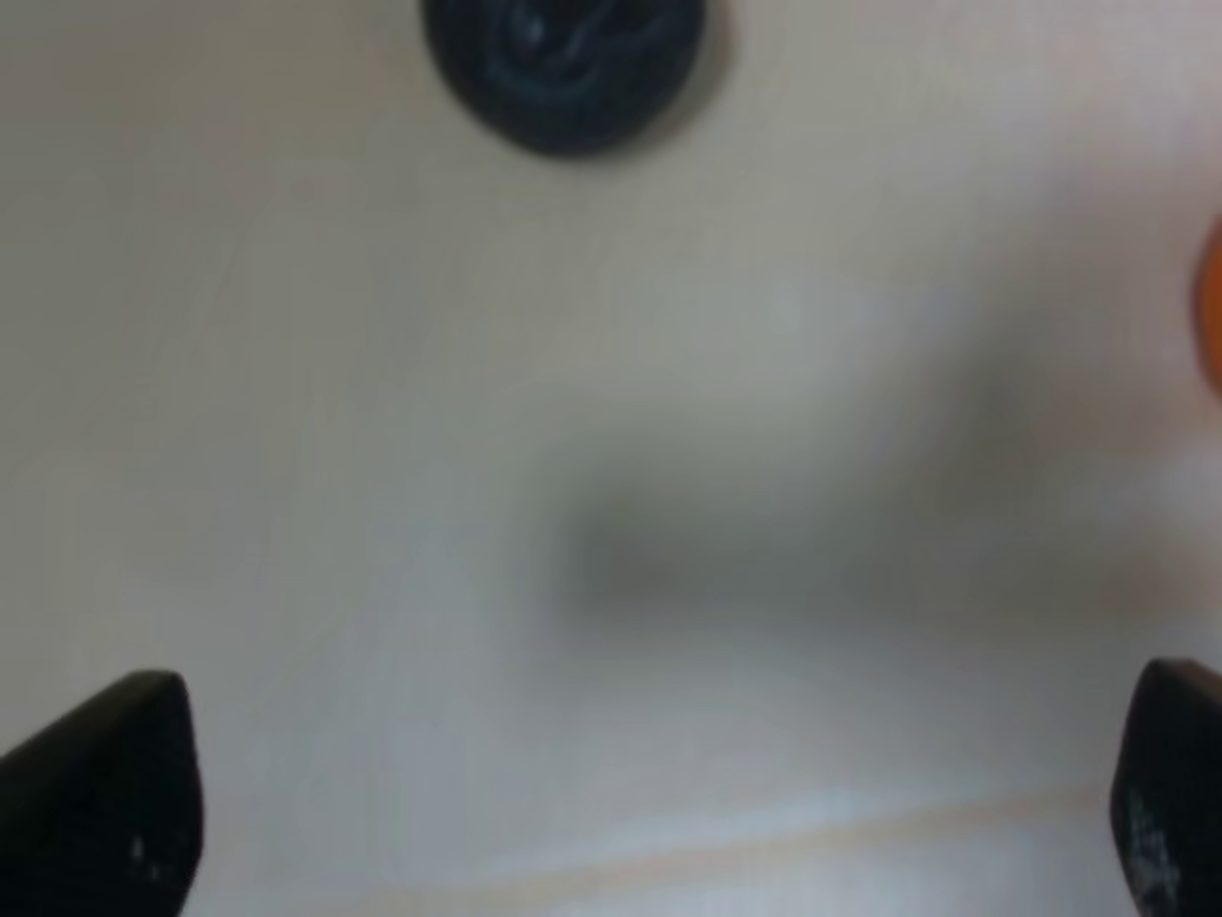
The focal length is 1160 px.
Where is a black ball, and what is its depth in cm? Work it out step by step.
Location: (569, 77)
Edge pixels: (445, 78), (688, 78)
Size in the image = 688 − 445 = 243 px
True size ≈ 4.9 cm
Distance = focal length × true size / size in the image = 1160 × 4.9 / 243 = 23.4 cm
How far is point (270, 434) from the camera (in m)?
0.287
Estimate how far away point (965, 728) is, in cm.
31.5
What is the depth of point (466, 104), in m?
0.237
